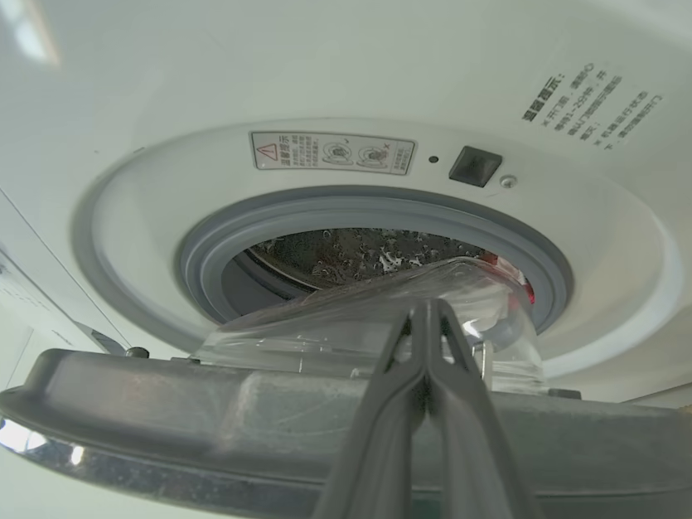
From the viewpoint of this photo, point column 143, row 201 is 9.7 inches away.
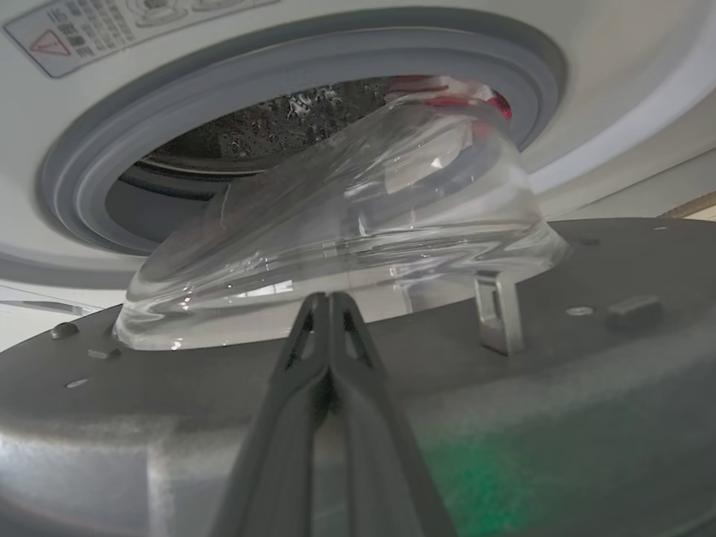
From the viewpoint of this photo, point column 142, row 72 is 5.3 inches away.
